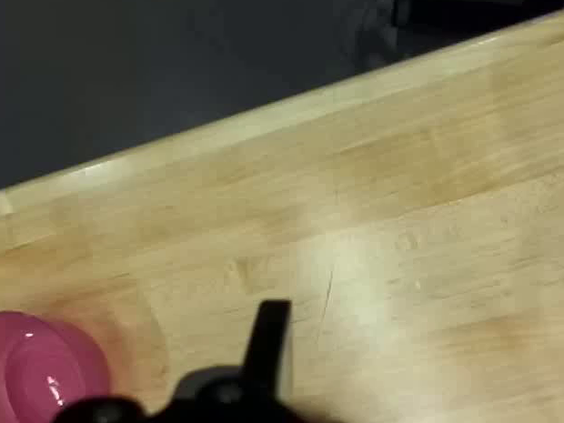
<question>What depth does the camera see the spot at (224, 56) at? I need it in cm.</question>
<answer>137.3 cm</answer>
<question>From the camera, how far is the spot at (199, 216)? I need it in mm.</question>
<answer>478 mm</answer>
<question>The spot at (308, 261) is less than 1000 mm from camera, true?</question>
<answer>yes</answer>
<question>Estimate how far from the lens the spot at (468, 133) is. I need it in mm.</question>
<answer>422 mm</answer>
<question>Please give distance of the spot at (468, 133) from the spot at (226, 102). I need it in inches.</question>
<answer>38.9 in</answer>
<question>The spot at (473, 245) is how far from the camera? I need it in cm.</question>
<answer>41.8 cm</answer>
